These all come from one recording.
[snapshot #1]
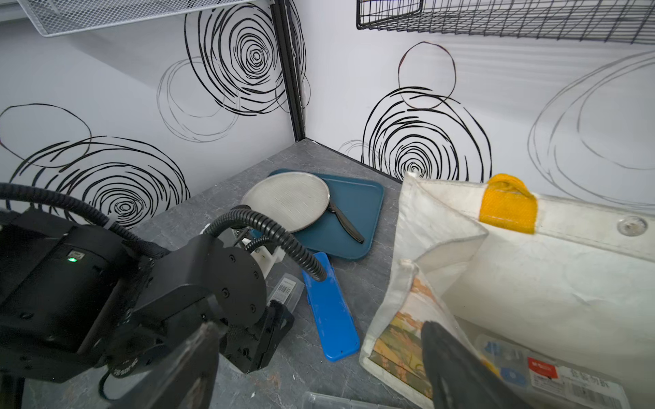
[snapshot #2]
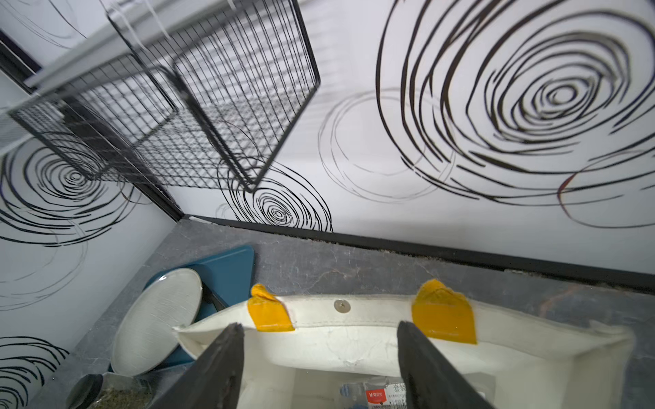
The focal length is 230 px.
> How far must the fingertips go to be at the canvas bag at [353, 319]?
Something like 104 mm.
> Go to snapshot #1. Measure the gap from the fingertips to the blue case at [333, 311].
259 mm.
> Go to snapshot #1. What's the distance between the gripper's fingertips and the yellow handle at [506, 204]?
It's 197 mm.
